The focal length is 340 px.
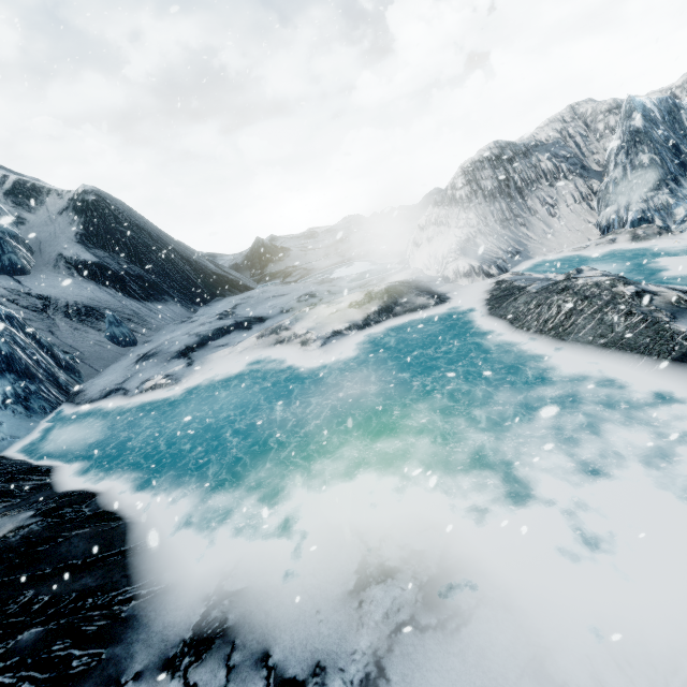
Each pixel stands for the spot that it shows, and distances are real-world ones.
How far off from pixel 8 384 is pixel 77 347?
455 cm

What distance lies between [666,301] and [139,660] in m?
10.6

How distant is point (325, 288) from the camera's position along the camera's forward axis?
20625 millimetres

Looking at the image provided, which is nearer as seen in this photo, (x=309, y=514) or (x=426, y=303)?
(x=309, y=514)

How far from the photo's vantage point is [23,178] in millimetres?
26594

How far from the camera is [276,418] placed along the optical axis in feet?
28.6

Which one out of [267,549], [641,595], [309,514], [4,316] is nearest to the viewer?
[641,595]

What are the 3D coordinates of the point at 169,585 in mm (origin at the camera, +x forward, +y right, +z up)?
(4746, -2410, -3345)

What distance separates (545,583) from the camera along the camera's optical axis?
3.69 metres

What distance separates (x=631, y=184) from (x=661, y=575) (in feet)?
56.0

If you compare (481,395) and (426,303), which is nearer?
(481,395)

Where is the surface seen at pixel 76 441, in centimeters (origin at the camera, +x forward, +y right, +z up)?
(1077, -837, -308)

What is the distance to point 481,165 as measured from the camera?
17250 mm

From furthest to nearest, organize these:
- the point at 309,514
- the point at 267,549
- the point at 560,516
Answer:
the point at 309,514 > the point at 267,549 > the point at 560,516

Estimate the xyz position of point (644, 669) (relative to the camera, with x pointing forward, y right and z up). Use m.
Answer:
(2.90, 2.54, -2.75)

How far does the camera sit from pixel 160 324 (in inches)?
807

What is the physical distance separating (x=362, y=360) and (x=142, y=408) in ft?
25.2

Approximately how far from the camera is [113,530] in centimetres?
584

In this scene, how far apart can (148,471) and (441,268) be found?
13449 millimetres

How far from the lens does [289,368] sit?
11.1 meters

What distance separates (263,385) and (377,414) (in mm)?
4474

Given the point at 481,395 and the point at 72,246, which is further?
the point at 72,246

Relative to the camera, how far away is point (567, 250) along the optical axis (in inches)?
560
